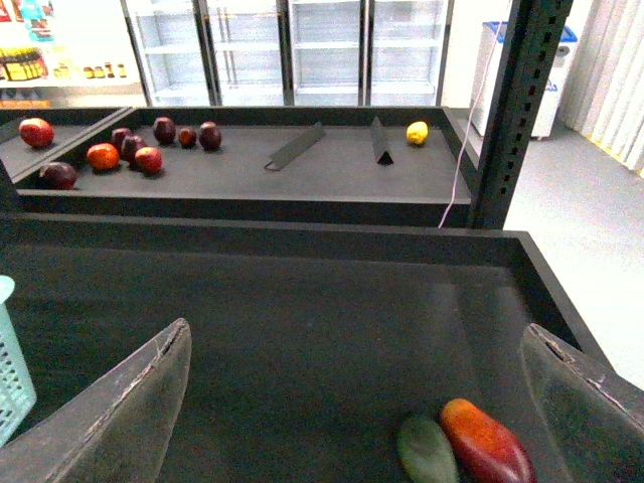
### in gripper frame, up/down to the orange-red fruit located at [485, 442]?
Options: up: 35 cm | down: 35 cm
down: 35 cm

### in gripper frame, up/down to the oblong green fruit located at [427, 451]?
Options: up: 35 cm | down: 35 cm
down: 35 cm

### What left-right shift would put the TCP in line with the orange-red fruit located at [485, 442]?
Options: right: 18 cm | left: 18 cm
right: 18 cm

